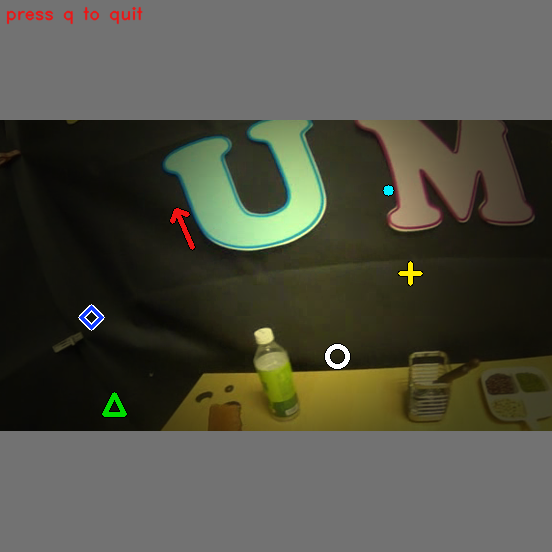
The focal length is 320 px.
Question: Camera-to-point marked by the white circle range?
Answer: 28.3 inches

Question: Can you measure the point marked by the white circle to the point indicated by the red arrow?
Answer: 21.1 inches

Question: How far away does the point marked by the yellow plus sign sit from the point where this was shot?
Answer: 24.6 inches

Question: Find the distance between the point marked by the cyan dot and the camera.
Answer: 22.9 inches

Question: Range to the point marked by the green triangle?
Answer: 30.6 inches

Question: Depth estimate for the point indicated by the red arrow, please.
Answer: 27.0 inches

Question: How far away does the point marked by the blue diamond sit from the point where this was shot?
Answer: 30.6 inches

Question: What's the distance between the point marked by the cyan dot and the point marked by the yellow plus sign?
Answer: 7.8 inches

